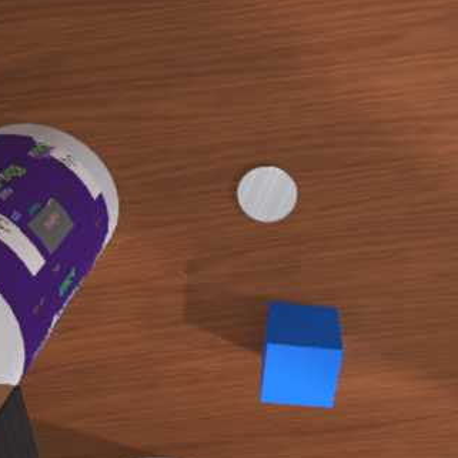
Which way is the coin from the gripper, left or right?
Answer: Left
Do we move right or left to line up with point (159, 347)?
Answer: Left
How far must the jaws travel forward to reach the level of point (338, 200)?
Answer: ~14.3 cm
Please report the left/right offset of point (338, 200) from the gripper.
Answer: 1.8 cm right
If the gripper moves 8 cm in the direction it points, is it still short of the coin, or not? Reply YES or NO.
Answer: YES
